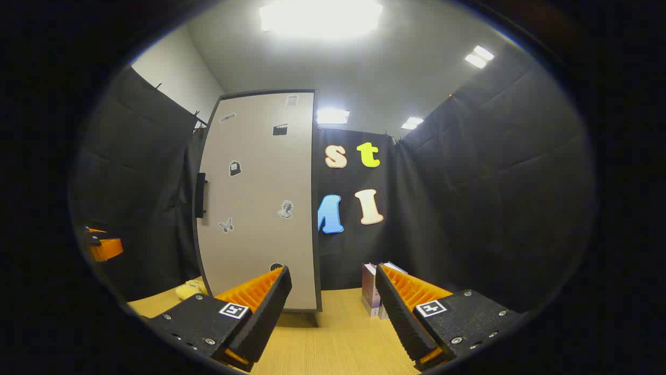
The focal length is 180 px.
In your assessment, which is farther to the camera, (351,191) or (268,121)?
(351,191)

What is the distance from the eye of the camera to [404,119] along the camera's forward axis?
288.6cm

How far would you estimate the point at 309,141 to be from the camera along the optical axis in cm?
48.1

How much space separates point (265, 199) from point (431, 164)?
834mm

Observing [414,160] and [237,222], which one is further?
[414,160]

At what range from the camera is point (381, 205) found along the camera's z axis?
4.163 ft

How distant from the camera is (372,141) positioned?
160.9cm

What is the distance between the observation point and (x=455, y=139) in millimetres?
628

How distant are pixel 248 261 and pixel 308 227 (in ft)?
0.72

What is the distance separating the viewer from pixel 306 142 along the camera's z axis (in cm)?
48.1

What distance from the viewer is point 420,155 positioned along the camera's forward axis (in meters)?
0.92

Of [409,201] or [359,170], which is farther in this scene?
[359,170]

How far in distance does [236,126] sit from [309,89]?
29.3 cm

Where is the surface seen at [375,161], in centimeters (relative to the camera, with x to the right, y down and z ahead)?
(38.1, -27.1, 149.4)

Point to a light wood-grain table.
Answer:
(331, 343)

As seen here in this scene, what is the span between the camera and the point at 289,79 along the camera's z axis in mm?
2071

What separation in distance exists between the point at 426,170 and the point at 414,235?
43.1 centimetres

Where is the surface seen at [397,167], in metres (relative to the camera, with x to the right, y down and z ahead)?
(0.478, -0.168, 1.189)
